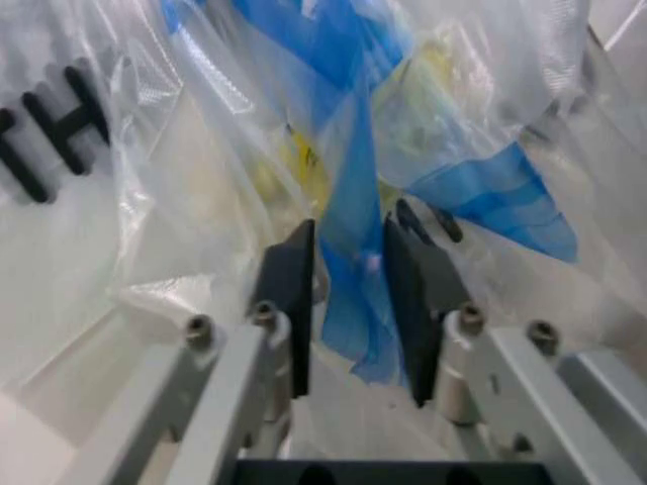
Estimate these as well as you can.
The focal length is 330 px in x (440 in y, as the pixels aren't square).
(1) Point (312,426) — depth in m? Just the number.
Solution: 0.226
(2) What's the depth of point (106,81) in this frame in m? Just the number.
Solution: 0.158
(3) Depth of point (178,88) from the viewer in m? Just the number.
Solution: 0.165
